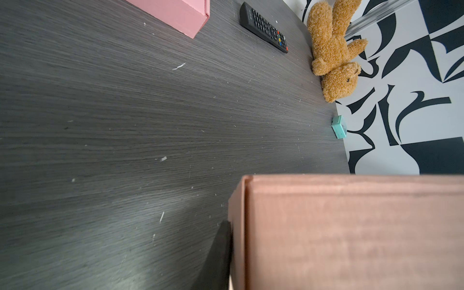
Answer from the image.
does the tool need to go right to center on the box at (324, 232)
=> Yes
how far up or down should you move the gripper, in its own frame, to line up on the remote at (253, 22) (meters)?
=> Shift 0.136 meters up.
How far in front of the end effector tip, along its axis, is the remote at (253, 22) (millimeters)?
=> Around 323 millimeters forward.
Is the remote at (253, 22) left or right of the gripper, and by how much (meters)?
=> That's 0.036 meters to the right.
